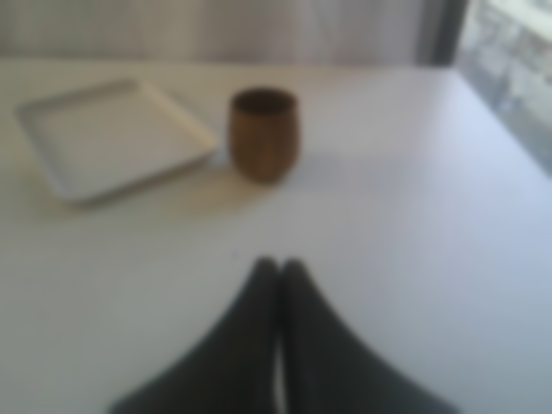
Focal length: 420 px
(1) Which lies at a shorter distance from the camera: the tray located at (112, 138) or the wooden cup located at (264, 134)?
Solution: the wooden cup
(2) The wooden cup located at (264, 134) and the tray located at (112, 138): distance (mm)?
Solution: 216 millimetres
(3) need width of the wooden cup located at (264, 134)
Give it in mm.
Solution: 77 millimetres
